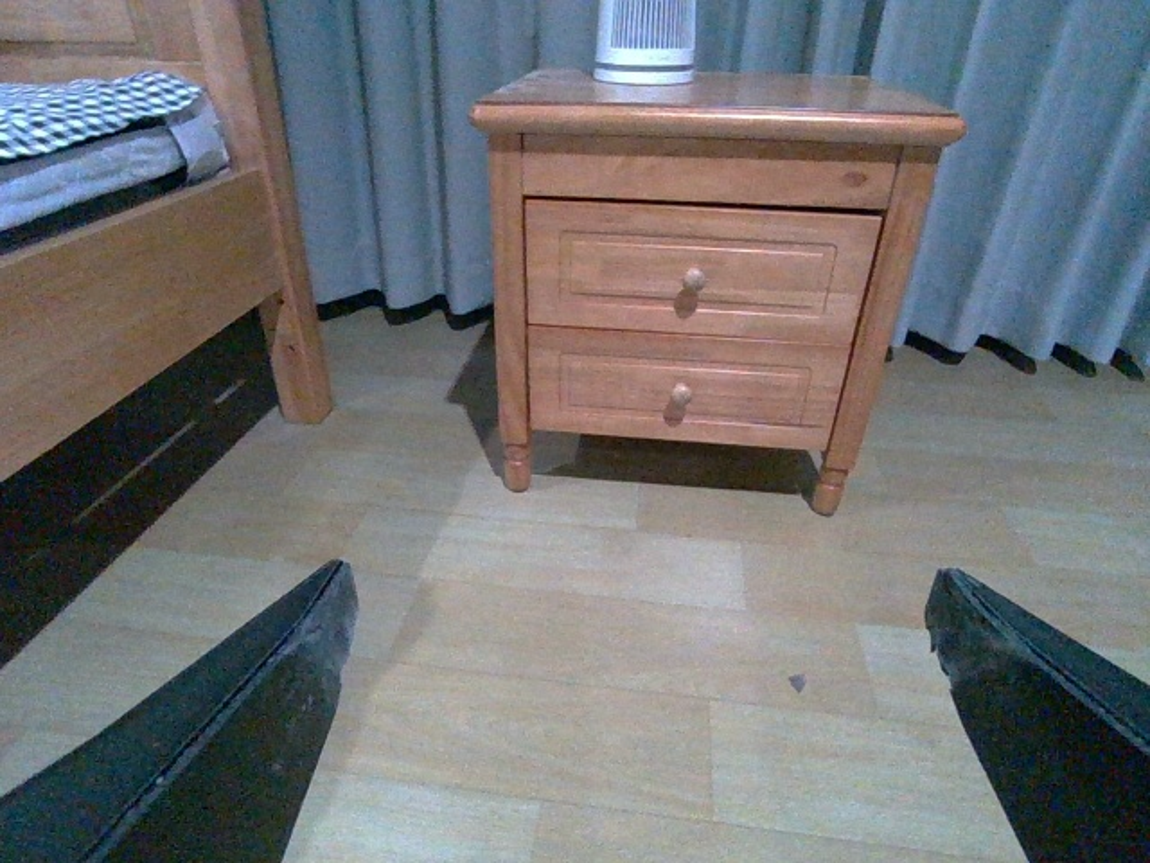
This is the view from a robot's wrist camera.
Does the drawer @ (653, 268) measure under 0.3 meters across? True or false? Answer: True
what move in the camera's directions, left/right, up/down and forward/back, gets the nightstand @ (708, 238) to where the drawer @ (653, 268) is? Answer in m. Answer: Left by 0.056 meters, down by 0.027 meters, forward by 0.024 meters
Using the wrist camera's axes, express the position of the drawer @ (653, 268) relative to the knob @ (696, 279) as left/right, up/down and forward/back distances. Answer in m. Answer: Left by 0.046 meters, up by 0.013 meters, forward by 0.005 meters
